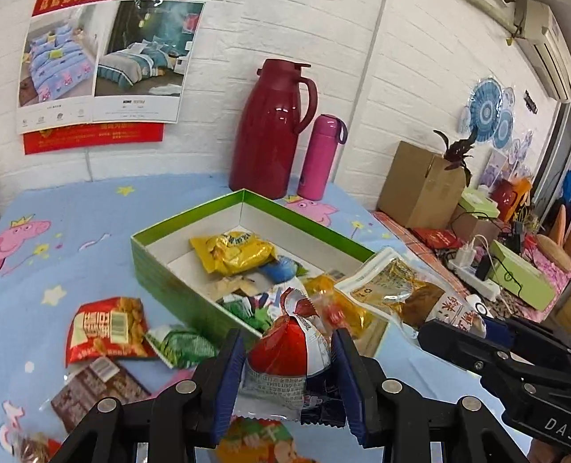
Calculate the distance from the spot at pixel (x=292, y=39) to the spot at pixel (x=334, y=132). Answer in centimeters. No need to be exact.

26

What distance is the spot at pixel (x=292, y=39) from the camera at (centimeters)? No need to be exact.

52

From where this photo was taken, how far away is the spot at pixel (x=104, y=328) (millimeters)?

198

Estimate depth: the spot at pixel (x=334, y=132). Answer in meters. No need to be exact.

0.55

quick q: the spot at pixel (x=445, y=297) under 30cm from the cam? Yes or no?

Yes.

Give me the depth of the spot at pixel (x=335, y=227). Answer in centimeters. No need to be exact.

54

